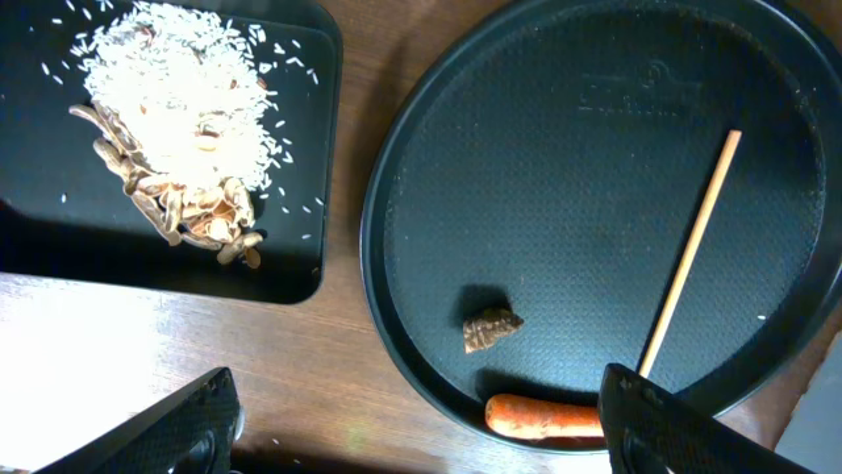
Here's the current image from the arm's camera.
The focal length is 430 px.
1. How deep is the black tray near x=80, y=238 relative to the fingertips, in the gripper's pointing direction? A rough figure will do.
around 20 cm
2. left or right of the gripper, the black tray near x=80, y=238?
left
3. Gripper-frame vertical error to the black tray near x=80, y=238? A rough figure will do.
down 6 cm
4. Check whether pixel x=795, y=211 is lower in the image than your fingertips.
no
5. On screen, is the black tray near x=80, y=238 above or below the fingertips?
above
